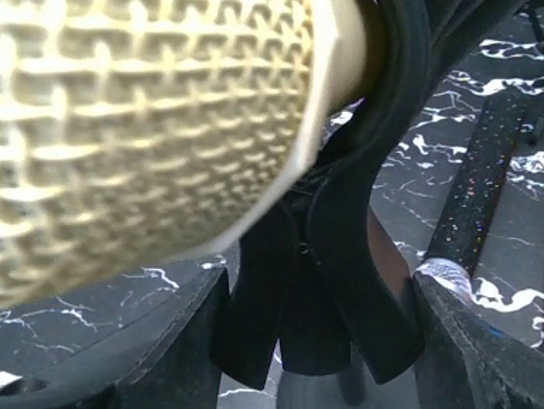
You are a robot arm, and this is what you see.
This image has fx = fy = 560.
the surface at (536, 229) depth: 17 inches
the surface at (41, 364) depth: 17 inches
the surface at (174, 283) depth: 18 inches
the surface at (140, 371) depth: 3 inches
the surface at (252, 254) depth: 5 inches
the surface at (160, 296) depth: 18 inches
